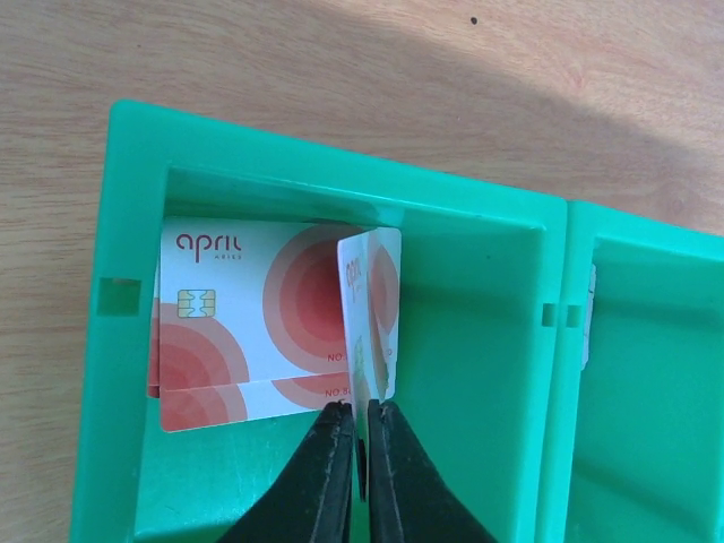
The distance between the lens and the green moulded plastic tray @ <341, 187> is 3.9 in.
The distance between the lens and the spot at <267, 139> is 3.5 in.
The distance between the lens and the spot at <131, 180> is 3.1 in.
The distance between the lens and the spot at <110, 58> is 5.7 in.
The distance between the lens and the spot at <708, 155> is 12.4 in.
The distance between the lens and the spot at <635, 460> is 8.5 in.
